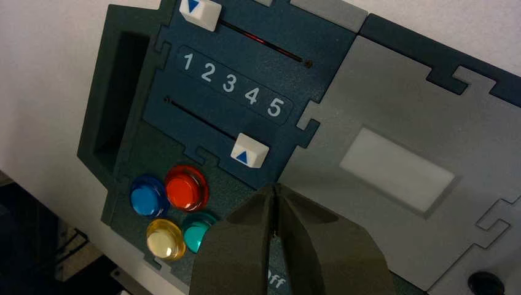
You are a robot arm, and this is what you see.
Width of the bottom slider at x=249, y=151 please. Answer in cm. Somewhere near 1.9 centimetres.
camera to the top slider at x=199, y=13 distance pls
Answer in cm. I'd say 13.0 centimetres.
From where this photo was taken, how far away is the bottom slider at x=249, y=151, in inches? Looks like 5.5 inches.
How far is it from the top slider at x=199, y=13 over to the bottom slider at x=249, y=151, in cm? The distance is about 7.4 centimetres.
